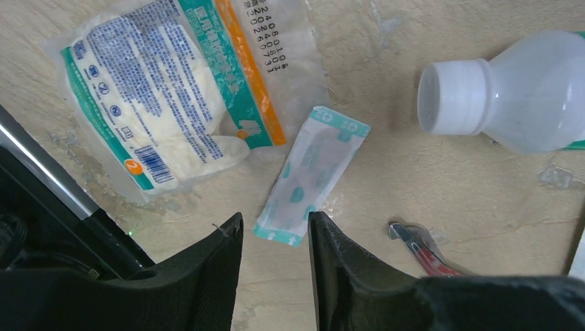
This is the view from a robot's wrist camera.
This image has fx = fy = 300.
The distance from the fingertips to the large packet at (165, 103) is 0.081 metres.
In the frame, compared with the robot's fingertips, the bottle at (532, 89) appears higher.
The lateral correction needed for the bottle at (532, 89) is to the right.
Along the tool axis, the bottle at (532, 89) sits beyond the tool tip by 0.005 metres.
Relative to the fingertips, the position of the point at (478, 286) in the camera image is lower.
